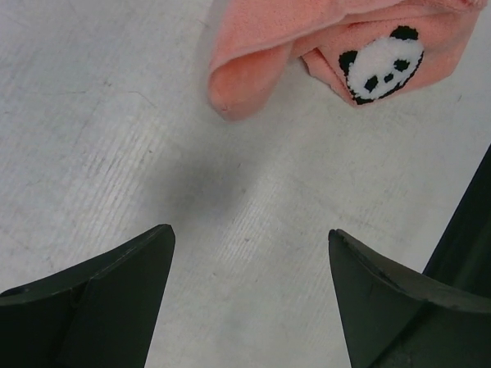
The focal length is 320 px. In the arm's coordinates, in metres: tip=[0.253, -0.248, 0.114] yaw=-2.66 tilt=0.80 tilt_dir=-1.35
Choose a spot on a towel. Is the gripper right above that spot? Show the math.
Towel: pixel (279, 39)
Going straight down, the gripper lands at: (222, 204)
Gap right in the image ≈ 0.030 m
Gap up in the image ≈ 0.106 m
Image right, in the arm's axes = (cos(yaw), sin(yaw)) = (cos(-2.66), sin(-2.66)) = (-0.886, -0.463)
Image up, in the arm's axes = (-sin(yaw), cos(yaw)) = (0.463, -0.886)
Move = gap right × image right + gap up × image up = 0.030 × (-0.886, -0.463) + 0.106 × (0.463, -0.886) = (0.022, -0.108) m
Goal = tip + move = (0.253, -0.248) + (0.022, -0.108) = (0.275, -0.356) m
Length of the move = √(0.022² + (-0.108)²) = 0.110 m
Lined up (within 0.02 m)? 0.110 ≥ 0.02, so no
